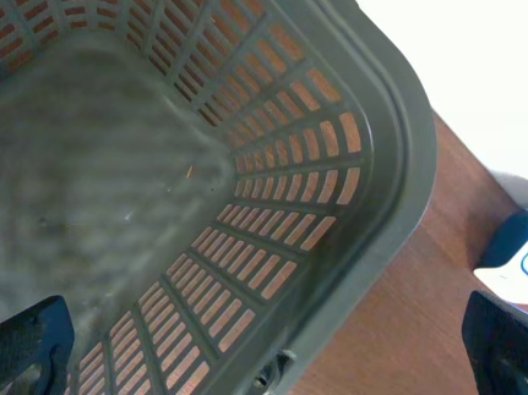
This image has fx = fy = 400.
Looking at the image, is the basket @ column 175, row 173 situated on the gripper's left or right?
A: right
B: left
B

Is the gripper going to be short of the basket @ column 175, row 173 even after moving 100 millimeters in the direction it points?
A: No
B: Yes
B

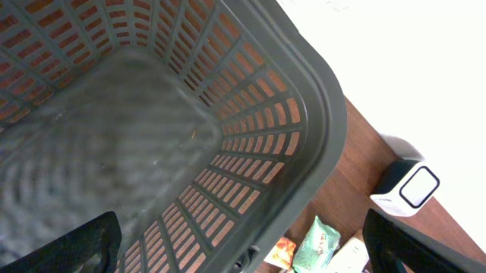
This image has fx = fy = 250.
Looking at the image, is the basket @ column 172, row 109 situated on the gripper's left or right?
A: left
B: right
A

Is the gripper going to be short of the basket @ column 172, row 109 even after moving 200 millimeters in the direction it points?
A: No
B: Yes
B

